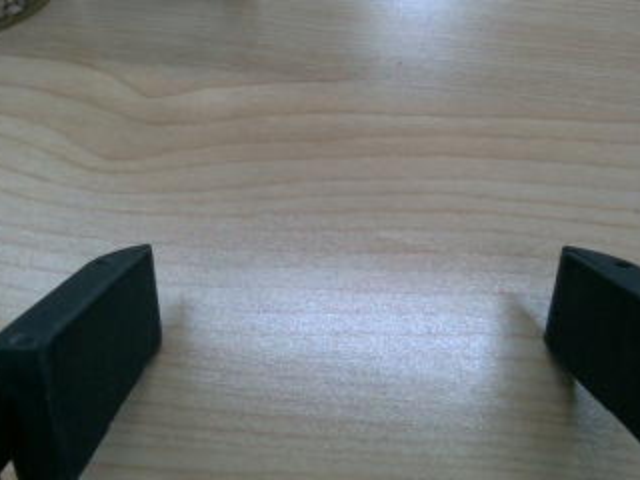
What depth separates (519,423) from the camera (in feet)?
0.30

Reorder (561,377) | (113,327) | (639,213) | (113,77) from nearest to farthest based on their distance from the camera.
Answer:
(113,327), (561,377), (639,213), (113,77)

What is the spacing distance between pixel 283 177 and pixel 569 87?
0.316 feet

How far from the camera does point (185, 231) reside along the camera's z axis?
11.3cm

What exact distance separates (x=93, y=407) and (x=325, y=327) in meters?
0.05

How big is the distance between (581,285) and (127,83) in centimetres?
13.6

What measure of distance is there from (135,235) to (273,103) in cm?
5.7

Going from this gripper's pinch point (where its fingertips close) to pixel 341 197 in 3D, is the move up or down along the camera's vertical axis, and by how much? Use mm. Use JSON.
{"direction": "up", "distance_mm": 18}

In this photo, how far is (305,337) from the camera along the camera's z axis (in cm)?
10.1

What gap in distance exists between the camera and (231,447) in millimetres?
90

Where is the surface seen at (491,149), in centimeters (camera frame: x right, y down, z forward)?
(5.0, -2.7, 12.7)

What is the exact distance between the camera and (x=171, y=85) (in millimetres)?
137

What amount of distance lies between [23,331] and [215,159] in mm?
76

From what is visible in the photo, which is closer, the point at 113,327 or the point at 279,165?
the point at 113,327

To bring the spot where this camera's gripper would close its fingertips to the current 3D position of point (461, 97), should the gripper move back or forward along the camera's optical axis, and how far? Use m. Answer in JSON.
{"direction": "forward", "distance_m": 0.024}

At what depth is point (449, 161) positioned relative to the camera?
125mm

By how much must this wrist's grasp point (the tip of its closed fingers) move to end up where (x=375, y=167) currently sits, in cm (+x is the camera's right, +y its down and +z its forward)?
(0.9, -2.7, 1.1)

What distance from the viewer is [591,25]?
0.15m

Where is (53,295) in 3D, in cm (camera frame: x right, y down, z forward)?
(-4.2, 0.9, 6.7)

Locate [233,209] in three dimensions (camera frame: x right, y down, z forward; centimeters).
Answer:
(-2.3, -0.8, 11.6)

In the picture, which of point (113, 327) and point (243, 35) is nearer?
point (113, 327)

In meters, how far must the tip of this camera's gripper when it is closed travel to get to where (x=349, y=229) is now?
0.009

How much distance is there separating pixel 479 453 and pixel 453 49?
12.2 cm

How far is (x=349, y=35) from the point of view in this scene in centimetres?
14.9

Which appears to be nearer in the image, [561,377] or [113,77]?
[561,377]

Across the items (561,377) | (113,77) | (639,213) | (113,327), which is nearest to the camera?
(113,327)

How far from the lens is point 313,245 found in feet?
0.37
